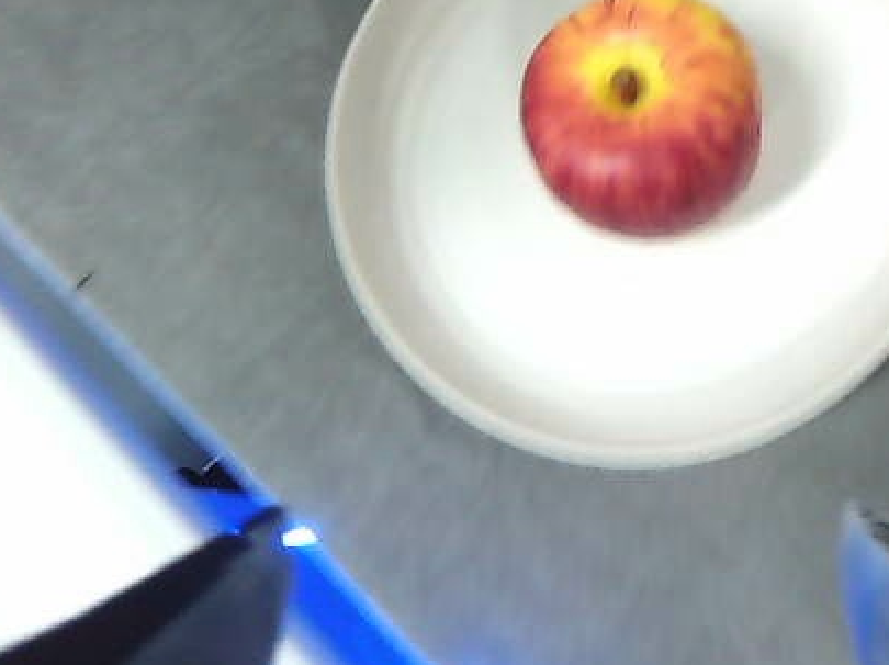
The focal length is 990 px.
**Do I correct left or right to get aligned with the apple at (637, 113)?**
right

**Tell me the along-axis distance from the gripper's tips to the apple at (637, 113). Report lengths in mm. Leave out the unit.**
158

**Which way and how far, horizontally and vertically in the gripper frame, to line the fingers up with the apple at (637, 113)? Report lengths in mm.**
right: 14 and up: 33

